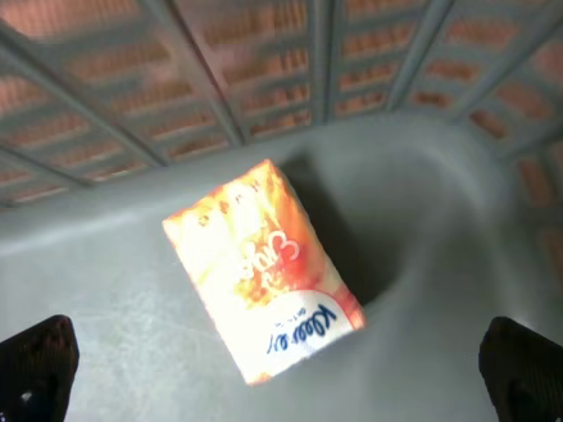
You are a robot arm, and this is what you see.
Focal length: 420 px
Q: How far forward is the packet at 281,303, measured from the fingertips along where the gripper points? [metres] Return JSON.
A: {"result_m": 0.05}
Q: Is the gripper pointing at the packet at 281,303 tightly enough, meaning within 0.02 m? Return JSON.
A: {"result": false}
